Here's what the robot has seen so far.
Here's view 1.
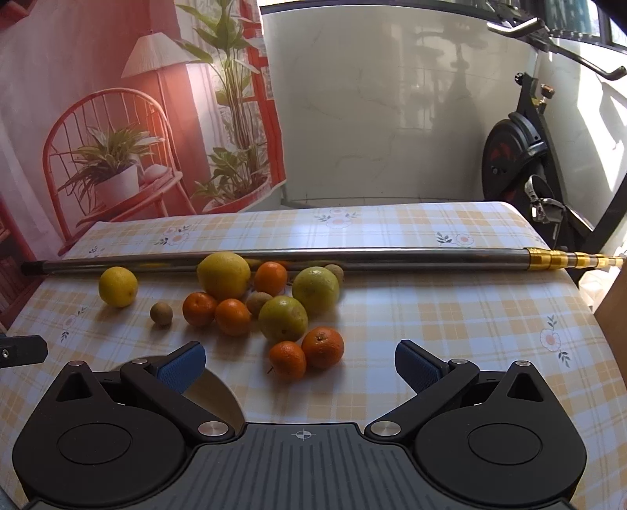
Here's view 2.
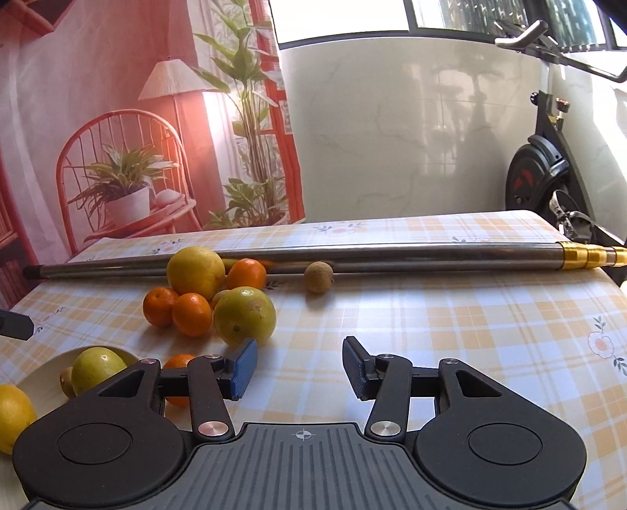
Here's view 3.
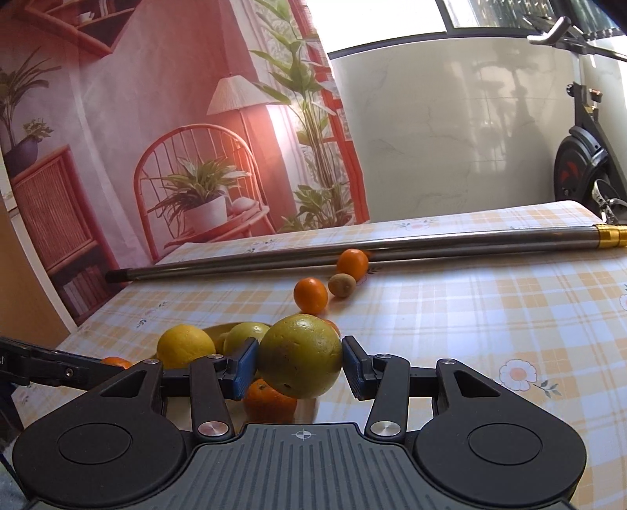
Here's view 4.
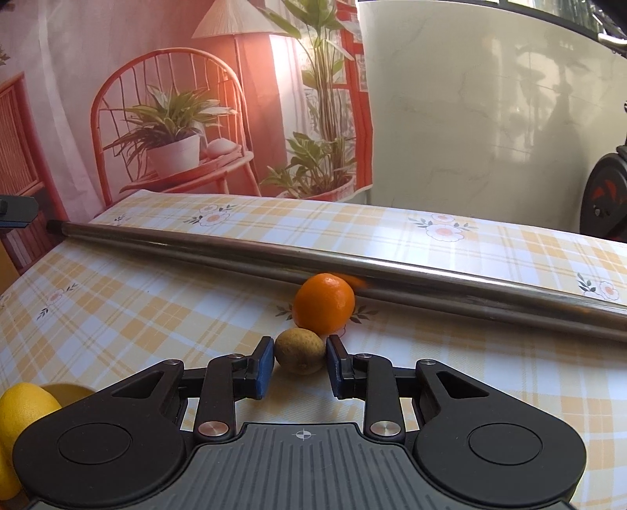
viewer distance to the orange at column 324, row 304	16.7 centimeters
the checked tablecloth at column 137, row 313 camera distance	22.1 centimeters
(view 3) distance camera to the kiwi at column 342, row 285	30.4 centimeters
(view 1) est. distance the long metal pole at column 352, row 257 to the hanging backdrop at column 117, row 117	73.7 centimeters
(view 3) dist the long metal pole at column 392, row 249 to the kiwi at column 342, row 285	8.3 centimeters
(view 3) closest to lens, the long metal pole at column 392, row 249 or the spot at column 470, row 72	the long metal pole at column 392, row 249
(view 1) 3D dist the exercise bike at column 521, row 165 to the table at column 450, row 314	87.7 centimeters
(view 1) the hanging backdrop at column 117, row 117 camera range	59.2 centimeters
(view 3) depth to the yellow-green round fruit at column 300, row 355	11.7 centimeters
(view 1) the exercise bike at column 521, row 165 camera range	74.7 centimeters
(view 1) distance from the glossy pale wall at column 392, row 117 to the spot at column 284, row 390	129.2 centimeters
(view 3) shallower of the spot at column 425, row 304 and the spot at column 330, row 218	the spot at column 425, row 304
